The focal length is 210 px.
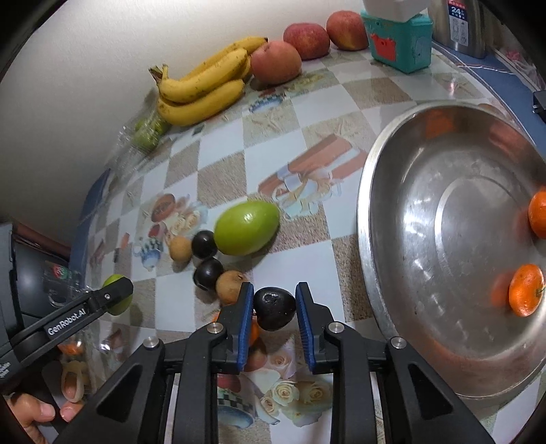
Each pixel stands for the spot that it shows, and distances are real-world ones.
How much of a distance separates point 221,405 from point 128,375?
0.14m

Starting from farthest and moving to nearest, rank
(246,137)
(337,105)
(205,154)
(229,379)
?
(205,154), (246,137), (337,105), (229,379)

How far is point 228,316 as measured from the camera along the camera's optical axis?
0.294ft

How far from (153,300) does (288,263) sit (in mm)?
170

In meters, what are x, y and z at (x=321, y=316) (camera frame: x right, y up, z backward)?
(0.022, -0.036, -0.087)

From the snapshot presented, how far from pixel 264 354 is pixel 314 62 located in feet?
1.24

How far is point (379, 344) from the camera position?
0.228ft

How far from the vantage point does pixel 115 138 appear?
413 mm

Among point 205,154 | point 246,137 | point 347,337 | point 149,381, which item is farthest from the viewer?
point 205,154

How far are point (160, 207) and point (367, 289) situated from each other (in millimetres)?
265

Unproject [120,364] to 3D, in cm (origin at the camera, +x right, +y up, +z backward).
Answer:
(-22.7, -19.4, -20.6)

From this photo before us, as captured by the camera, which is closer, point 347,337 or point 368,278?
point 347,337

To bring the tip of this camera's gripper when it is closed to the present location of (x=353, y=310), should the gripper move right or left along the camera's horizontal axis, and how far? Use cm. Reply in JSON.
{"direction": "right", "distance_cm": 5.4}

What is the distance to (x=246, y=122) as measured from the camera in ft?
0.77

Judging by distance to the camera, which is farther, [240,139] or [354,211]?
[240,139]

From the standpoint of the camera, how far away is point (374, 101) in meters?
0.17

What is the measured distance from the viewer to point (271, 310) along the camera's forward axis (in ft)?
0.40

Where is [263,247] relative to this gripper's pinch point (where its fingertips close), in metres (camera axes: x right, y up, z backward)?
(-0.008, 0.026, -0.043)

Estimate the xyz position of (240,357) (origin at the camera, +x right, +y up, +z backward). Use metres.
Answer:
(-0.012, -0.045, -0.067)

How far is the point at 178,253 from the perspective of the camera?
187 millimetres

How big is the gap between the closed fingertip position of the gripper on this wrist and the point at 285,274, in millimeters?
31

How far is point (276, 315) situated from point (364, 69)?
30.4 centimetres

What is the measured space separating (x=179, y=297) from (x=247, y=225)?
11.6 cm

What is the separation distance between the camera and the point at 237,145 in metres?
0.23

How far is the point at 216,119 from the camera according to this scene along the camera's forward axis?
26.9 centimetres

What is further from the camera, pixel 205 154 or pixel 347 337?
pixel 205 154

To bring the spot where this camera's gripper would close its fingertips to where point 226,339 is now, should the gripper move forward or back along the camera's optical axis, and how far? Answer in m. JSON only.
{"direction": "back", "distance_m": 0.055}
